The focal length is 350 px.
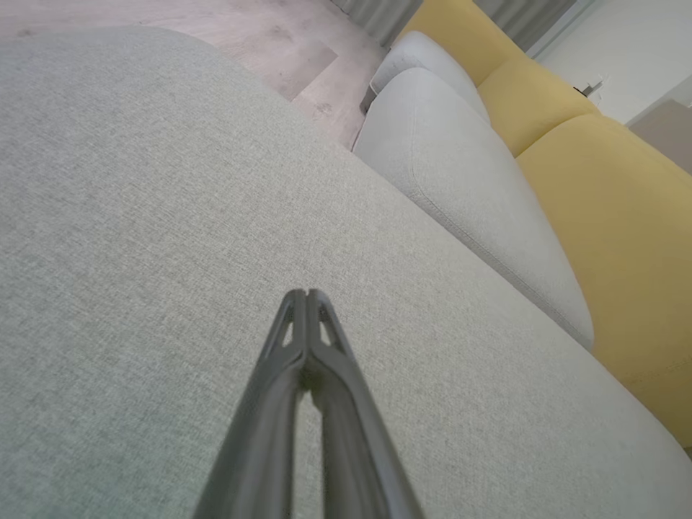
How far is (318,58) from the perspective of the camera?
6.046 ft

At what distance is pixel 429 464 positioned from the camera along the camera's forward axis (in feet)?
0.640

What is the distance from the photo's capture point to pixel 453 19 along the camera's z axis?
2.478 m

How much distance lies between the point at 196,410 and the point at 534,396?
28.6 centimetres

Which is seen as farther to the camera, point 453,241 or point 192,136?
point 453,241

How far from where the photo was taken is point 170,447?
0.401ft

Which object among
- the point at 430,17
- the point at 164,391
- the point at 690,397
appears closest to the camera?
the point at 164,391

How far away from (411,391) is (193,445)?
134mm

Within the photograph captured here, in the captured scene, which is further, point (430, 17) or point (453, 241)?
point (430, 17)

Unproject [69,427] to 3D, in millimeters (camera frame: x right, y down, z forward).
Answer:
(-94, 57, 106)

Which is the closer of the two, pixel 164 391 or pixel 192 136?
pixel 164 391

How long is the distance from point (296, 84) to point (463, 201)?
1082mm

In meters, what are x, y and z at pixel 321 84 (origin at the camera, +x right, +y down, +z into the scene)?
(-0.115, -0.794, 1.622)

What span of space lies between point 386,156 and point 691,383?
72.4 centimetres

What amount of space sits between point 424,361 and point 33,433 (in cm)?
21.1

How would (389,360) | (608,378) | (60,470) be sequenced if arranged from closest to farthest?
(60,470)
(389,360)
(608,378)

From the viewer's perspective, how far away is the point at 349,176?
352 millimetres

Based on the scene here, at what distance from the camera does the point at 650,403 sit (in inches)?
28.72

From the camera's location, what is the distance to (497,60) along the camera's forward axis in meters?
2.466

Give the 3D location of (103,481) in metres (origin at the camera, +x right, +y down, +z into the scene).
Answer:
(-0.081, 0.075, 0.105)

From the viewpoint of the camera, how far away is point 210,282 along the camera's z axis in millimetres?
173

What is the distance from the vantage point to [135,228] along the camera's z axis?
164 mm

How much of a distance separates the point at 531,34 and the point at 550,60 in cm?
63.5
